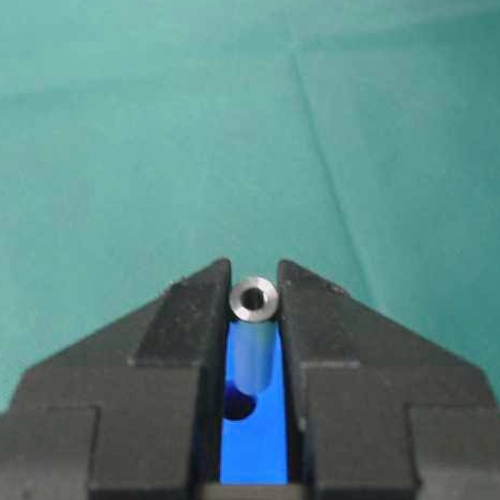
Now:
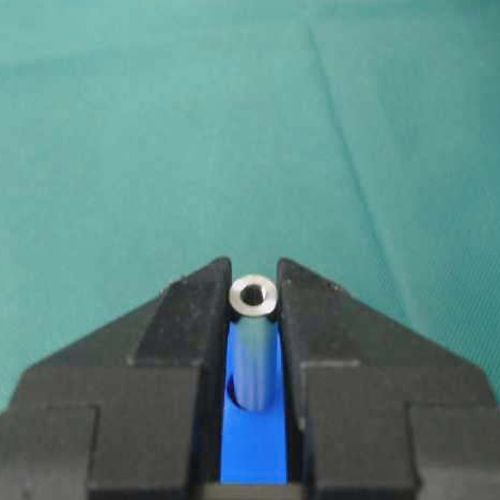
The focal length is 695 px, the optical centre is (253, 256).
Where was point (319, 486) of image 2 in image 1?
on the gripper
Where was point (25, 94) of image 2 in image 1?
[25, 123]
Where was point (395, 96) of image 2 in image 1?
[374, 125]
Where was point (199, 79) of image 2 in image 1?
[190, 109]
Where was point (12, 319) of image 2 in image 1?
[13, 336]
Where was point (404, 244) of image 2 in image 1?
[382, 263]
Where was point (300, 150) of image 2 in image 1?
[285, 175]
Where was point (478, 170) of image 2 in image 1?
[451, 194]
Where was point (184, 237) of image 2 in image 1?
[175, 258]
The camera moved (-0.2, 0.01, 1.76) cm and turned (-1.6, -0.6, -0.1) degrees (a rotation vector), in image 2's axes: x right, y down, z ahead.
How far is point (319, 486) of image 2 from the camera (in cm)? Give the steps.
Match in image 1: it moves with the camera, so can't triangulate
Estimated depth ≈ 7.7 cm
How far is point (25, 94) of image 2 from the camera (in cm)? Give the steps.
Match in image 1: (25, 123)
Lens distortion: small
Corrected for the turn = (25, 123) rotated by (1.6, 0.6, 0.1) degrees = (32, 103)
Parallax in y = 103 - 94 = 9 px, too small to triangulate
Estimated depth ≈ 31.4 cm
